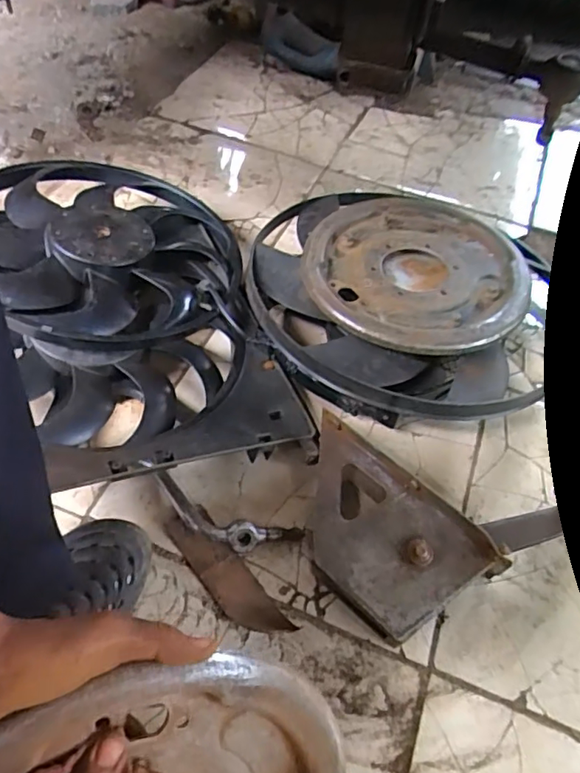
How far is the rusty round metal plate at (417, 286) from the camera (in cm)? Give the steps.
Endpoints: (301, 254), (530, 301)
Physical size ≈ 30.8 cm
Apparent size = √((530 − 301)² + (301 − 254)²) = 234 px
Focal length ≈ 550 px
Distance from the camera = focal length × physical size ÷ apparent size = 550 × 30.8 ÷ 234 = 72.4 cm
